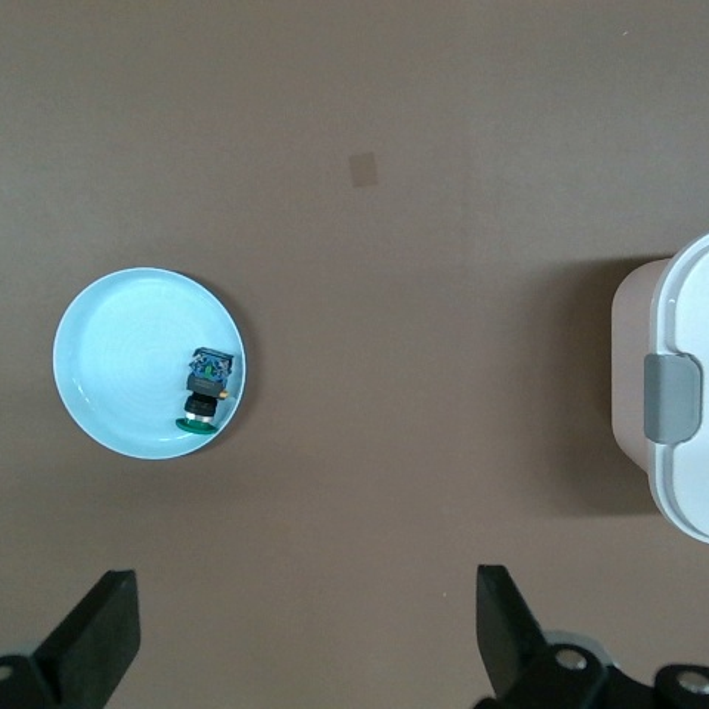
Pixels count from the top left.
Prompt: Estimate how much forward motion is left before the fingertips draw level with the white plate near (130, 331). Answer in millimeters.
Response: 395 mm

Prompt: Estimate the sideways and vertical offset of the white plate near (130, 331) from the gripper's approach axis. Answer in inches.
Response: Left: 7.9 in / up: 2.2 in

